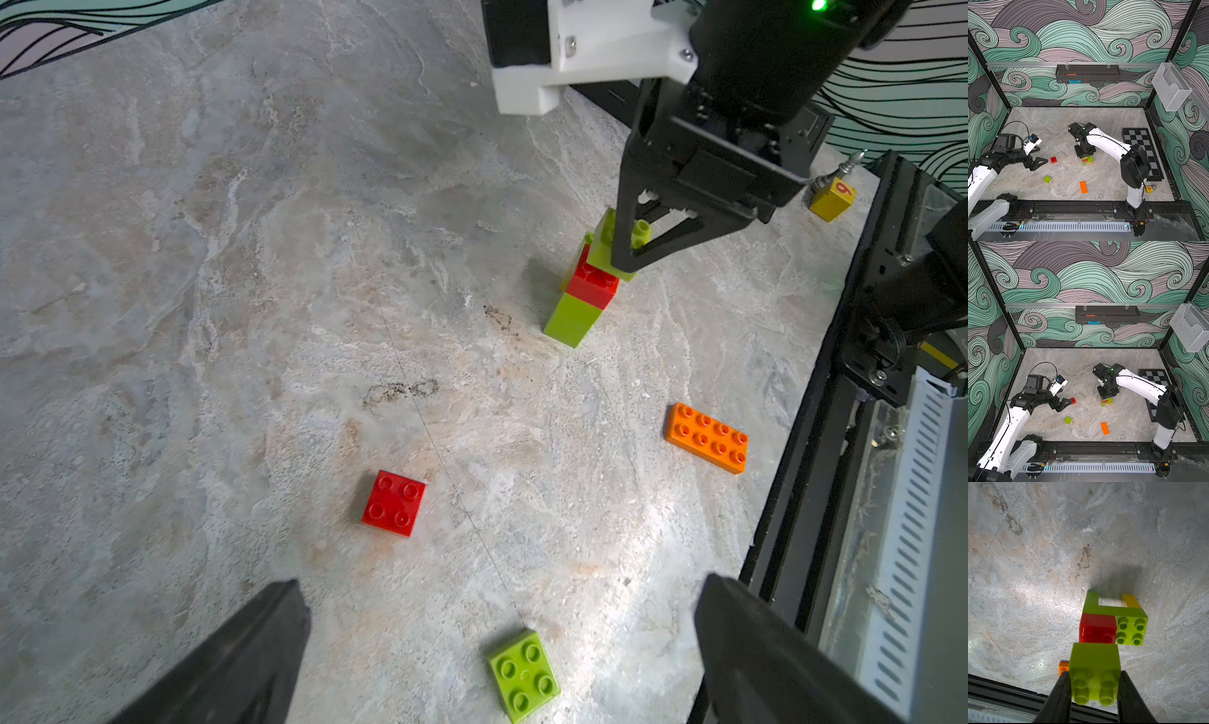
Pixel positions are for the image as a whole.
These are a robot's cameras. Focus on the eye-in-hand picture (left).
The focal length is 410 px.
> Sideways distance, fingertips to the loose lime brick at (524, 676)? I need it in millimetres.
Right by 14 millimeters
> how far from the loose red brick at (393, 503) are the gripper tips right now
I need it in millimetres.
About 181 millimeters
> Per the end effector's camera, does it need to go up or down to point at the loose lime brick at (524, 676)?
Down
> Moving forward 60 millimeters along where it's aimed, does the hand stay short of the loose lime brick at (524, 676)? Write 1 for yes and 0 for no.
1
